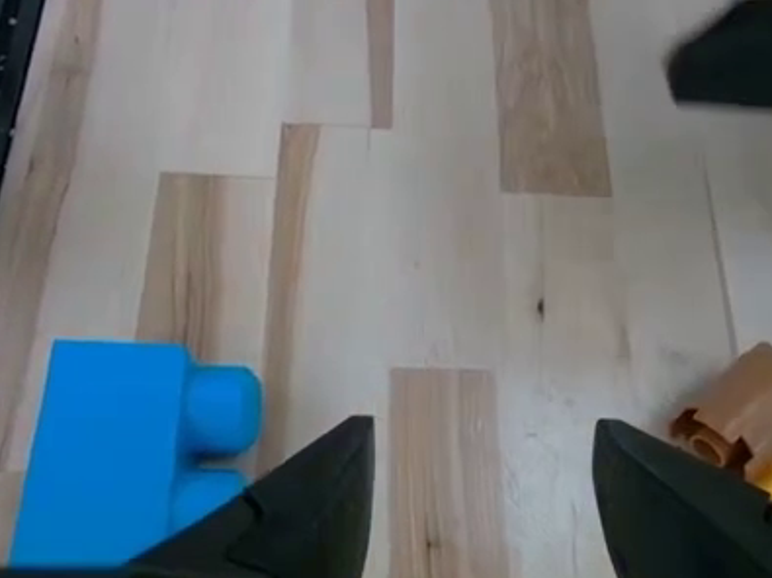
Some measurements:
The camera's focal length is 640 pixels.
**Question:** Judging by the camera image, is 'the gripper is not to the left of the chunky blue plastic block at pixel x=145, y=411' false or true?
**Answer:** true

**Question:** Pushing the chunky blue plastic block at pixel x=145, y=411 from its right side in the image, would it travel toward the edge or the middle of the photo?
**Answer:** the edge

